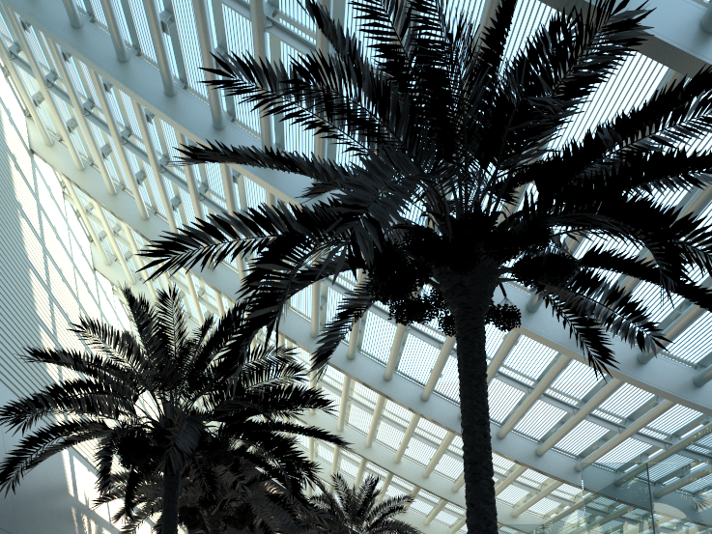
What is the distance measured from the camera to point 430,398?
61.7 ft

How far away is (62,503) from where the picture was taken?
49.4 feet

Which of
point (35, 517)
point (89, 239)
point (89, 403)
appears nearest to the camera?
point (89, 403)

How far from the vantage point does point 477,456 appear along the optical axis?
645 cm

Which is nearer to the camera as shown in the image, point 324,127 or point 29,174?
point 324,127

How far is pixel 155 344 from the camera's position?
1184 cm

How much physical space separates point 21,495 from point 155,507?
3220 mm

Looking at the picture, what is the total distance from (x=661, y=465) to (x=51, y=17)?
1275 cm

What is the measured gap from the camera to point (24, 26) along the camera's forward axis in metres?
16.9

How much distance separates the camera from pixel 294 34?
1138cm

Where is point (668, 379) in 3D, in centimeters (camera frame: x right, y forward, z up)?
(487, 1281, -170)

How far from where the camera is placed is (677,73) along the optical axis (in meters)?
8.26

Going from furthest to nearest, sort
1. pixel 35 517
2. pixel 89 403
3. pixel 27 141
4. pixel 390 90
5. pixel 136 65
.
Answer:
1. pixel 27 141
2. pixel 136 65
3. pixel 35 517
4. pixel 89 403
5. pixel 390 90

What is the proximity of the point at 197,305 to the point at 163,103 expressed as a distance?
31.4 ft

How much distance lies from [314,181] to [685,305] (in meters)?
5.87

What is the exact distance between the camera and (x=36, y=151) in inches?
824

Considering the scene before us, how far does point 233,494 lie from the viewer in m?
16.3

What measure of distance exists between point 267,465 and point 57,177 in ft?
45.3

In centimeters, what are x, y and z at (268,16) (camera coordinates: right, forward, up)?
(-107, 1144, 305)

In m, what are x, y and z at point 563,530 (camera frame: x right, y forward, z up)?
(2.02, 7.81, -2.54)

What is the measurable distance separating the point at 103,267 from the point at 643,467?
22658 mm

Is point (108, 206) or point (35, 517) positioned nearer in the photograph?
point (35, 517)

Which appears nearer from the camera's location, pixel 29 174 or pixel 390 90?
pixel 390 90
